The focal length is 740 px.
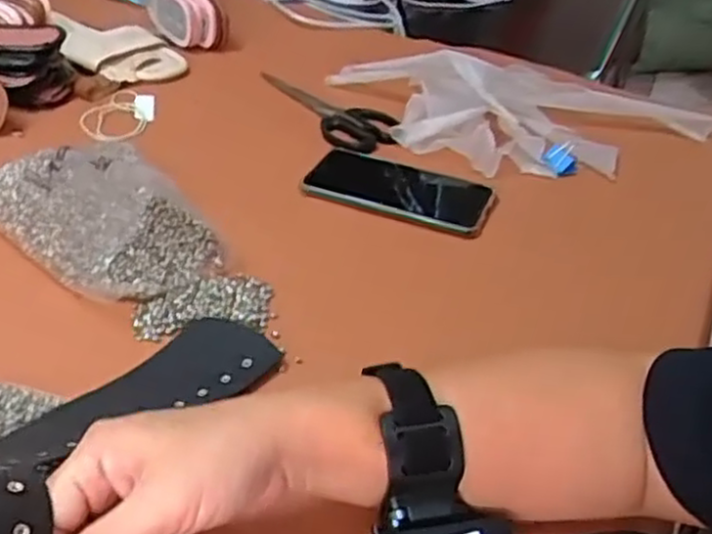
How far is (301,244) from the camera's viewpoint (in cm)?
69.5

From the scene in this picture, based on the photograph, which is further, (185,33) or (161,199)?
(185,33)

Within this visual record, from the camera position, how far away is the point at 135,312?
50.1 centimetres

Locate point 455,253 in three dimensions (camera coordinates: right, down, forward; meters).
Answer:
(0.095, -0.013, 0.707)

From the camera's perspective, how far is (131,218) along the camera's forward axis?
55.6 centimetres

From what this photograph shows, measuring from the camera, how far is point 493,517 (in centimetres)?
35.5

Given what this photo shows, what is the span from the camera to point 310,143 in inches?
28.85

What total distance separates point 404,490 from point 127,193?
1.114 ft

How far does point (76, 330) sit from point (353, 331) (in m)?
0.299

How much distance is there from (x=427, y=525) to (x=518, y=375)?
0.088 metres

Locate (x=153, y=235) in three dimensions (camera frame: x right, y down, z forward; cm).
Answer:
(-15.3, -2.4, 55.7)

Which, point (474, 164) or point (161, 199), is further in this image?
point (474, 164)

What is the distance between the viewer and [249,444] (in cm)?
31.1

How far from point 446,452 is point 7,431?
0.233 metres

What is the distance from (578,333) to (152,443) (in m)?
0.528

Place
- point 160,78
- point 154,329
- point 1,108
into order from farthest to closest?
point 160,78 → point 1,108 → point 154,329

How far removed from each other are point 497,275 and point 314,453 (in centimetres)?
42.3

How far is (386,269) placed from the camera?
71.5cm

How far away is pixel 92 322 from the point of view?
0.497 metres

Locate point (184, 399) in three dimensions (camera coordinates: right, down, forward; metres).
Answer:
(-0.101, 0.078, 0.435)

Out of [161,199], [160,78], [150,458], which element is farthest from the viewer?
[160,78]

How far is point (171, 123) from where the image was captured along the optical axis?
717 mm
